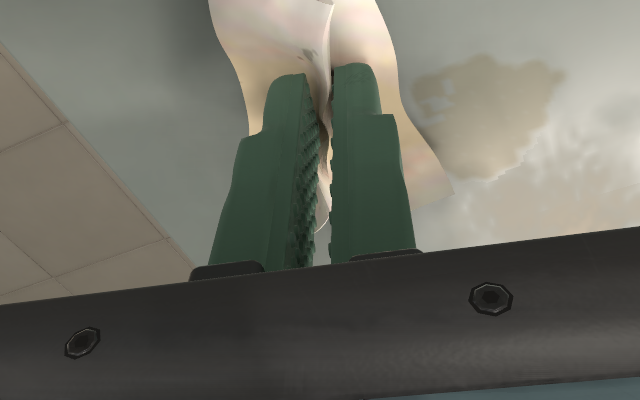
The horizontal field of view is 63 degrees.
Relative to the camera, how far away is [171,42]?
14.1 centimetres

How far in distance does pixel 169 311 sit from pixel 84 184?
1.392 m

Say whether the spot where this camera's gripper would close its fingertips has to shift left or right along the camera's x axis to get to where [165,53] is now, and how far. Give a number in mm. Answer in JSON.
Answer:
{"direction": "left", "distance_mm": 44}

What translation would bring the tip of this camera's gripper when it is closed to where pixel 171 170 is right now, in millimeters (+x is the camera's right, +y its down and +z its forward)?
(-50, 19, 19)

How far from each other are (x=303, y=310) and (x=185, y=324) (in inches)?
0.59

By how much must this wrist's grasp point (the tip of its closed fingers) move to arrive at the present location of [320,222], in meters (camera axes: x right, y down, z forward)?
(-0.002, 0.035, 0.012)

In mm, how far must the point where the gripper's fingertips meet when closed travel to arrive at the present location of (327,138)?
11

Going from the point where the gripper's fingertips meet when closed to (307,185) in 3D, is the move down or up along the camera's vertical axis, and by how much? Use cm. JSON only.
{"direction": "down", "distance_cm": 2.5}

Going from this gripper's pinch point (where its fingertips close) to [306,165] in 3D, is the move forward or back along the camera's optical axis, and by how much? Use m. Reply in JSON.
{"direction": "back", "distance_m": 0.025}

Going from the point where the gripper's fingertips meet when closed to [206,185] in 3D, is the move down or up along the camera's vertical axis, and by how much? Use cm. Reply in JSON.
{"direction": "down", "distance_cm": 2.4}

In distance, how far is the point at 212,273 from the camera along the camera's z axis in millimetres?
85

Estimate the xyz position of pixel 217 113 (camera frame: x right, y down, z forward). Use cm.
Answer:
(-3.0, -2.5, 15.5)

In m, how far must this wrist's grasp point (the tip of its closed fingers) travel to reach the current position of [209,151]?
0.041

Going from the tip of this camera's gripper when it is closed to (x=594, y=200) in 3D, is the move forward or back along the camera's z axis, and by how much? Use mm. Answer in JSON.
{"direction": "forward", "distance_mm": 22}

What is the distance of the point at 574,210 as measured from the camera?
17.5 centimetres

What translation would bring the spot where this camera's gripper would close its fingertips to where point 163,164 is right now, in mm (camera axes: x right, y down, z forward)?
(-52, 17, 18)

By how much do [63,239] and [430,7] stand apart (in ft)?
5.013

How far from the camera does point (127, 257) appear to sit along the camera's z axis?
4.929ft

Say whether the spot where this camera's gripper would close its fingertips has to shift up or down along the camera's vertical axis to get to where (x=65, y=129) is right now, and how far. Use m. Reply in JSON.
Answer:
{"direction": "up", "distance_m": 0.136}

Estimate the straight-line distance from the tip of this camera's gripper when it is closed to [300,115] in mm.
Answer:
25
